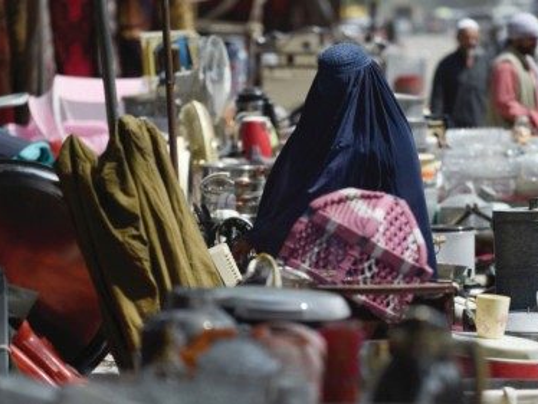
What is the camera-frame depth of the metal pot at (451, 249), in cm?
1661.8
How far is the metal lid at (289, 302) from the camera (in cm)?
889.7
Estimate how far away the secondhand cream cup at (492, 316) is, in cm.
1256.3
